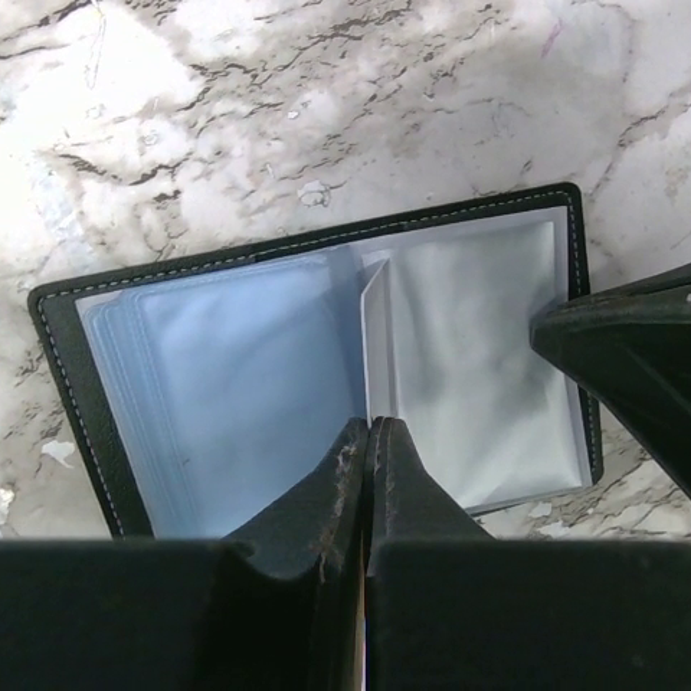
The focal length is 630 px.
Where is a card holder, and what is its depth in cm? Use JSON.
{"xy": [220, 351], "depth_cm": 17.8}
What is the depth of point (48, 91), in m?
0.15
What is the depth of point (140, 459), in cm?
17.9
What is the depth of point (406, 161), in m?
0.18
